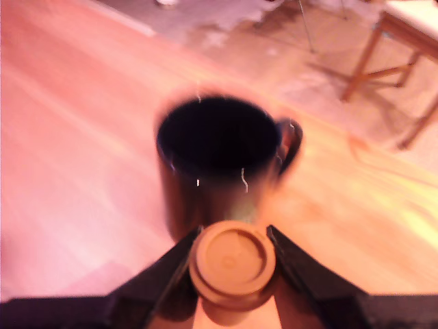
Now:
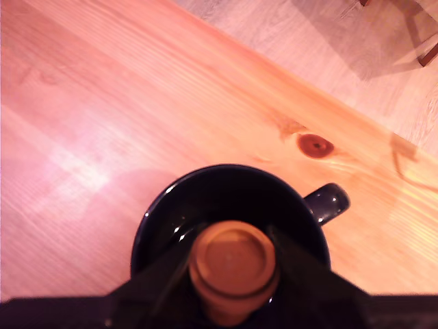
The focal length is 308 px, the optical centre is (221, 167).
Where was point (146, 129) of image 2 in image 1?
hidden
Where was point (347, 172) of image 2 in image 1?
[315, 156]
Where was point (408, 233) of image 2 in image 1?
[365, 197]
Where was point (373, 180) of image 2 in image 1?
[335, 162]
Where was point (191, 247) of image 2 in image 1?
on the gripper
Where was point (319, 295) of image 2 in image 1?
on the gripper
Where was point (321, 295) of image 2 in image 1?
on the gripper
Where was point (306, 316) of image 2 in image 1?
on the gripper
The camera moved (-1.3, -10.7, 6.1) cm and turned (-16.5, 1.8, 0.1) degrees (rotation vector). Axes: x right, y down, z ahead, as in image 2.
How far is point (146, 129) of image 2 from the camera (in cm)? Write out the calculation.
In image 1: hidden, so can't triangulate
Depth by eye ~ 24.7 cm
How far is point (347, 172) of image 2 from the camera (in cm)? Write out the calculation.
In image 1: (315, 156)
Lens distortion: small
Without the rotation = (315, 156) rotated by (16.5, -1.8, -0.1) degrees = (309, 64)
Parallax in y = 64 - 172 = -108 px
Pixels from centre = 64 - 167 = -103 px
Depth = (focal length * move down - pixels from centre * move ahead) / parallax = (308 * (-10.7) - (-103) * 6.1) / (-108) = (-3295.6 - (-628.3)) / (-108) = -2667.3 / (-108) = 24.7 cm
